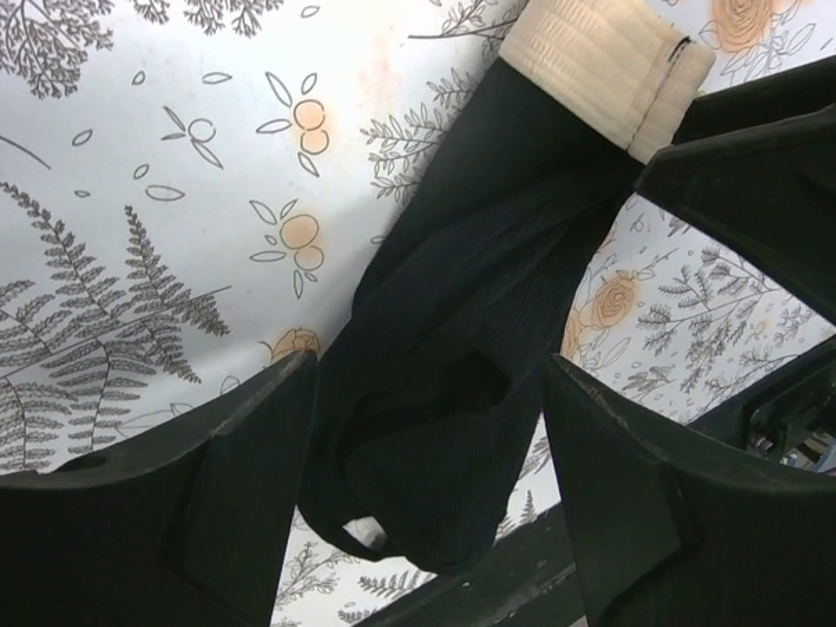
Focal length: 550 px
how far do I still have to push forward to be even with the black fabric located at 432,397
[centimetres]
-> 1.7 centimetres.
